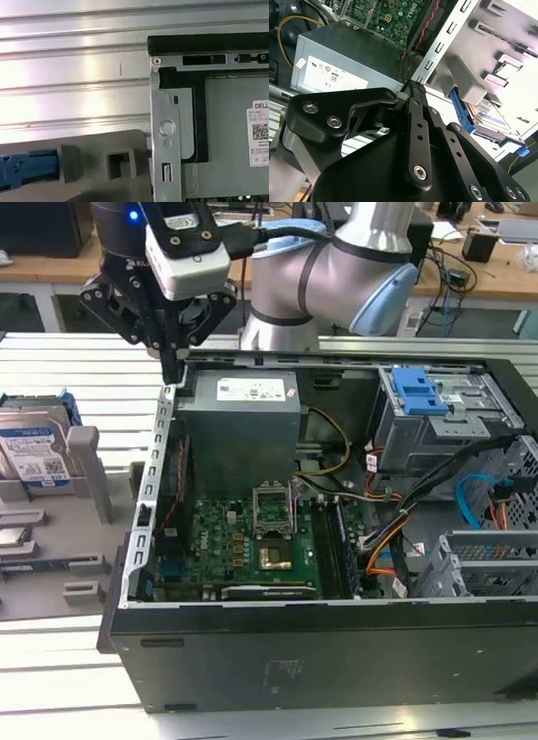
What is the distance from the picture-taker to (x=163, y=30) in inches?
15.44

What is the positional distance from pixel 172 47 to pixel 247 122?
2.65 inches

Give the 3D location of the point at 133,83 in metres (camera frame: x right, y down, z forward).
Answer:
(-0.001, -0.019, 0.388)

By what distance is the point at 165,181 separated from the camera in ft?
0.66

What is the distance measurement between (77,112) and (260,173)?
0.764 feet

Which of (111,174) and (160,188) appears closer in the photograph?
(160,188)

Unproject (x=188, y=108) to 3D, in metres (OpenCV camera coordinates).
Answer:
(0.033, 0.005, 0.207)

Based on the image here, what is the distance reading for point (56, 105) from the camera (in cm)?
39.4

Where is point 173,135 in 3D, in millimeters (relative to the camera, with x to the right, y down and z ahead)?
(24, 21, 205)

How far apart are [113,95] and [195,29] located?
0.387 feet

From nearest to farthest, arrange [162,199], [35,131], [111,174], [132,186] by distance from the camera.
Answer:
[162,199], [111,174], [132,186], [35,131]

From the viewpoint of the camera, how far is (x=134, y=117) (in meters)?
0.38

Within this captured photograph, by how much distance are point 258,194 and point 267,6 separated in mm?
253

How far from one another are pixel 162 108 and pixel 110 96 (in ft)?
0.61

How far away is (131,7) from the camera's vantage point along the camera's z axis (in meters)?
0.40

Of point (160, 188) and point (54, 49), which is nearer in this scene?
point (160, 188)

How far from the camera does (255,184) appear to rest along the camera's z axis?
20.8cm

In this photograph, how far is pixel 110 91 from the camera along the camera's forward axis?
15.33 inches

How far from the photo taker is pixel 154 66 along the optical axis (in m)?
0.22

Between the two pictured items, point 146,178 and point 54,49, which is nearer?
point 146,178

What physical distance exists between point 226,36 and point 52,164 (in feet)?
0.67

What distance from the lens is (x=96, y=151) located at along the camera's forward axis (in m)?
0.38

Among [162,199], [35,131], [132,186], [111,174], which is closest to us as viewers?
[162,199]
